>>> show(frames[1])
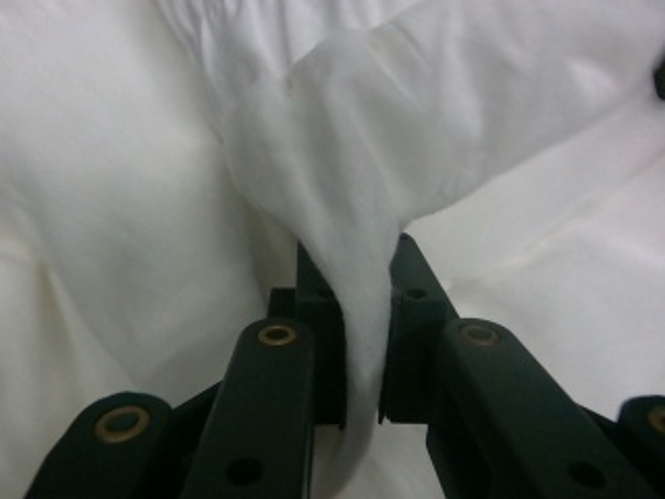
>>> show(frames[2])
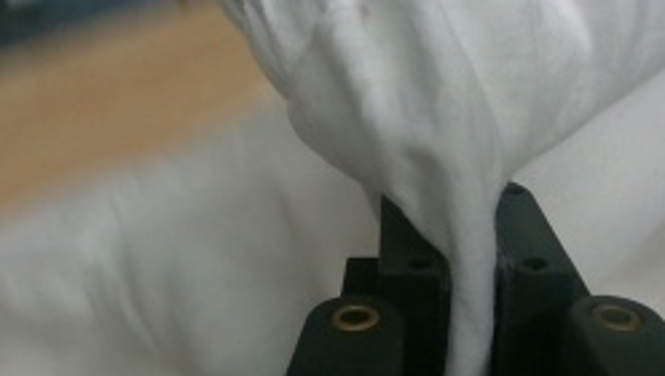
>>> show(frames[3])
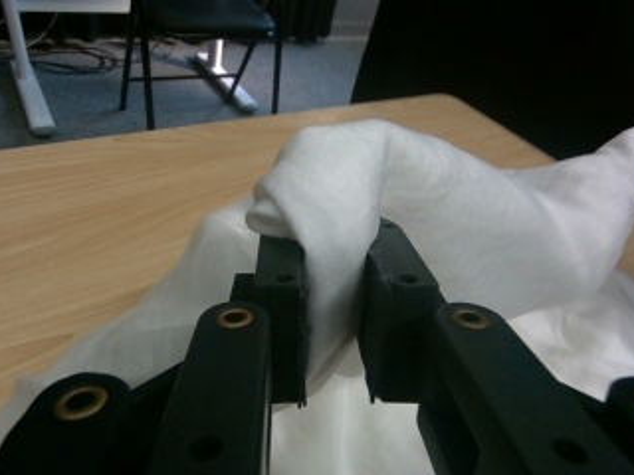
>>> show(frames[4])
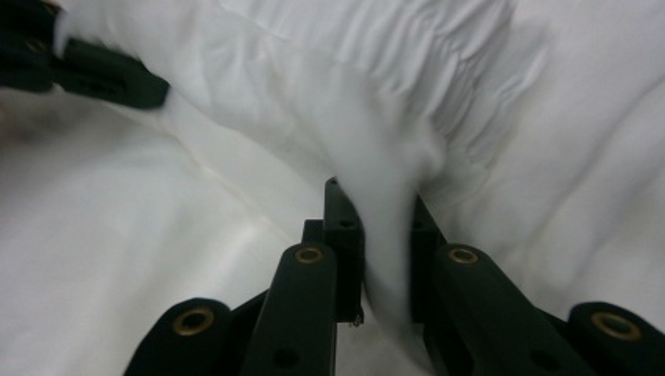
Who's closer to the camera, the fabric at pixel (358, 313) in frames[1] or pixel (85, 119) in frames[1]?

fabric at pixel (358, 313) in frames[1]

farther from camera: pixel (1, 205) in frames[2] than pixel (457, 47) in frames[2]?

yes

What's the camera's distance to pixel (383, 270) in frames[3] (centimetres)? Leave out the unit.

8.3

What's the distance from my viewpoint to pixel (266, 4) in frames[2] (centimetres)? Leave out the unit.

10.8

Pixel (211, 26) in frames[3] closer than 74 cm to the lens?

no

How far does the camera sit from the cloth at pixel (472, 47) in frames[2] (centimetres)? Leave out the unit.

8.9

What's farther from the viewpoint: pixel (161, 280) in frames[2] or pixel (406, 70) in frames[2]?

pixel (161, 280) in frames[2]

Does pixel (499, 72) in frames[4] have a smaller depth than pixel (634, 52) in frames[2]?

no

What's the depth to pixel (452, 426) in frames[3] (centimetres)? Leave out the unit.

6.8

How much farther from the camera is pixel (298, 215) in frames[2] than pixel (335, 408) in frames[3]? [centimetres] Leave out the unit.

4.0

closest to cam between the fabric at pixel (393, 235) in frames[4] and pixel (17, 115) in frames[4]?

fabric at pixel (393, 235) in frames[4]

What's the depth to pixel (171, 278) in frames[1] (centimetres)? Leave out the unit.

11.3

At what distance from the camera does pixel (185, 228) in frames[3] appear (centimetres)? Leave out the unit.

31.4

